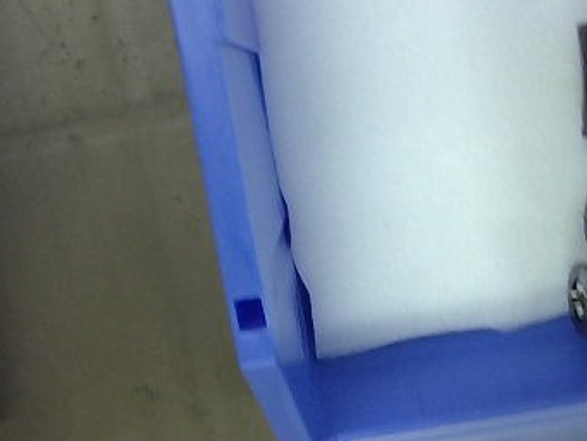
farthest of the surface at (279, 414) and the surface at (78, 259) = The surface at (78, 259).
the surface at (221, 16) z-depth = 0.230 m.
sensor-to-surface at (376, 152) distance = 0.343 m.
